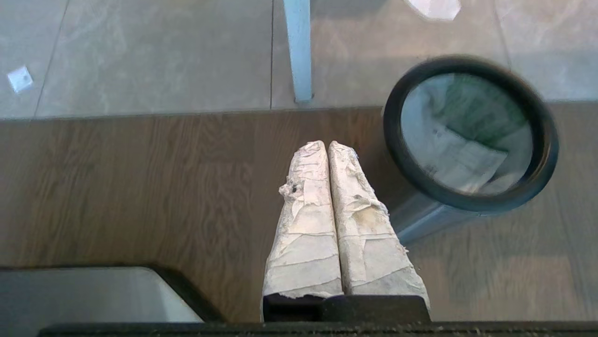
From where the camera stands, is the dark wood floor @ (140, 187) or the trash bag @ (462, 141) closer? the trash bag
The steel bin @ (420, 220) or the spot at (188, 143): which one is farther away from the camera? the spot at (188, 143)
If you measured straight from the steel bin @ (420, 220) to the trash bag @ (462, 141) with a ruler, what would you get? 16.9 cm
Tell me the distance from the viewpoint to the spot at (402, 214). 47.3 cm
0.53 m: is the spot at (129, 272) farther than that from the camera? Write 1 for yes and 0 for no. 0
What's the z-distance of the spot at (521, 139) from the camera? 42.4 cm
